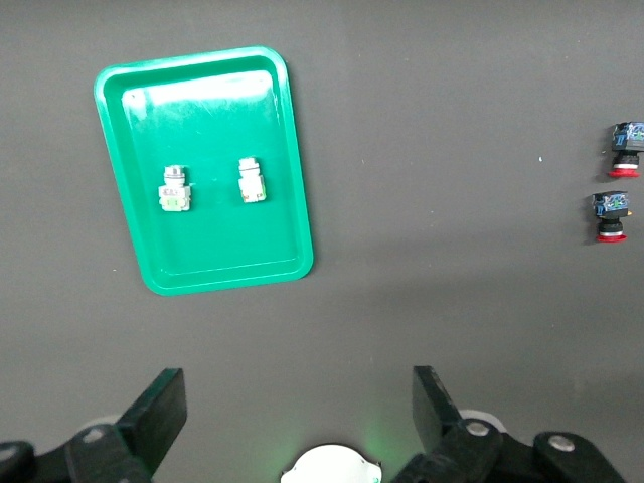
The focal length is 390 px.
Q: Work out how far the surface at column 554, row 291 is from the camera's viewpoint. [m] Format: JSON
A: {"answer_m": 0.636}
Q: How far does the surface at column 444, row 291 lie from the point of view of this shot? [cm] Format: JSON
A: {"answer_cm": 63.3}
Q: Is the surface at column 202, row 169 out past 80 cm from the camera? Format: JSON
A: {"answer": false}
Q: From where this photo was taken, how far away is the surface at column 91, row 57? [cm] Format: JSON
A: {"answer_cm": 53.5}
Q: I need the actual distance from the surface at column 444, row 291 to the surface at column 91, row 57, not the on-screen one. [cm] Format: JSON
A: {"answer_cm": 62.4}
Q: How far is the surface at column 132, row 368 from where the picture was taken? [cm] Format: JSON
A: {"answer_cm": 66.3}
